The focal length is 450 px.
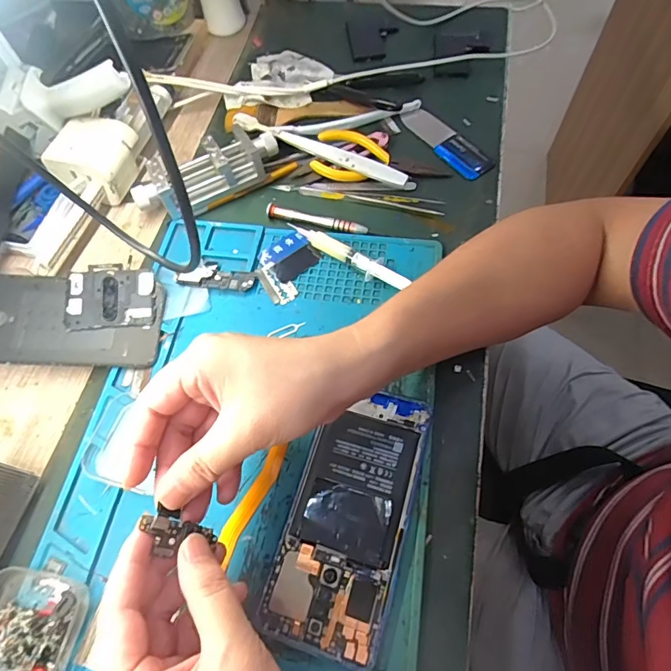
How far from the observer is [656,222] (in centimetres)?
28.9

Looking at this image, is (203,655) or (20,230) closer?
(203,655)

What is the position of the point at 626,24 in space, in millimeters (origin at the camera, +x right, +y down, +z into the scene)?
(537, -573, 827)

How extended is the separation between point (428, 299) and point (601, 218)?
0.496 feet

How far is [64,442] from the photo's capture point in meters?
0.334

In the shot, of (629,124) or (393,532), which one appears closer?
(393,532)

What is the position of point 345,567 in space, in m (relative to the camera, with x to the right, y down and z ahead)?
(0.006, 0.142, 0.274)

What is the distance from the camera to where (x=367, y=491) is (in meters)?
0.291

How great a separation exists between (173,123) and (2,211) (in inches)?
7.29

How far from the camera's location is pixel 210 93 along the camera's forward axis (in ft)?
1.533

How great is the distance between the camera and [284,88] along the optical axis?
46.8 centimetres

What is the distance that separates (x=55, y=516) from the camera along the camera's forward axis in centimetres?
30.4

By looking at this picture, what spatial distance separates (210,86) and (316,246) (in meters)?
0.224

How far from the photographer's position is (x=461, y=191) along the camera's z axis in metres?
0.410

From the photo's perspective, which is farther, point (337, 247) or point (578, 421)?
point (578, 421)

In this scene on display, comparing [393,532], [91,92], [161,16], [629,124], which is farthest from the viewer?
[629,124]

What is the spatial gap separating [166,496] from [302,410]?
0.085 metres

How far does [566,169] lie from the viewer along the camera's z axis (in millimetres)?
1173

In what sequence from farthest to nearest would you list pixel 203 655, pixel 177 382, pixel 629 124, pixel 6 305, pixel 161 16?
pixel 629 124 > pixel 161 16 > pixel 6 305 > pixel 177 382 > pixel 203 655

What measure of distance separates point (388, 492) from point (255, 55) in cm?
51.2

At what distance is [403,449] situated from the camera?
30.2 centimetres

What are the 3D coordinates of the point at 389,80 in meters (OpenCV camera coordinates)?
(0.057, -0.268, 0.471)

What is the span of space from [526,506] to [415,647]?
33.4cm
